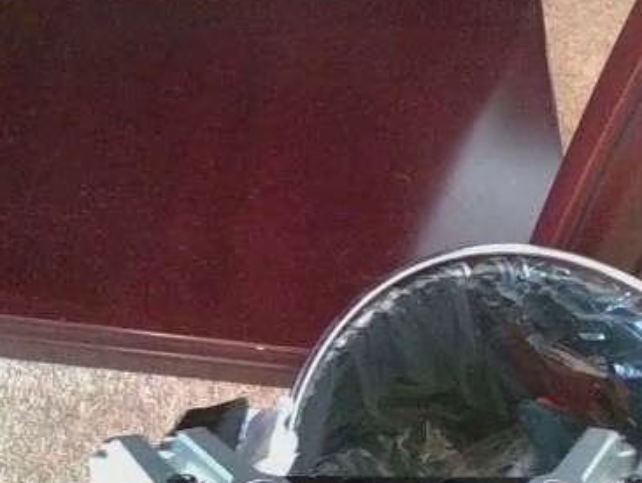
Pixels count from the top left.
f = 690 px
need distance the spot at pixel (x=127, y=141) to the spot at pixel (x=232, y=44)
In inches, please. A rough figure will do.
Around 6 in.
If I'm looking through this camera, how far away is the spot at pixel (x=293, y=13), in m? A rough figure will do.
Roughly 0.68 m.
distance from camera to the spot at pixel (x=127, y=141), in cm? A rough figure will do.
About 58 cm.
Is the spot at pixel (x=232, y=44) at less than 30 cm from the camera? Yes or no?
no
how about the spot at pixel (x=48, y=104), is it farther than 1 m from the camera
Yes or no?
no
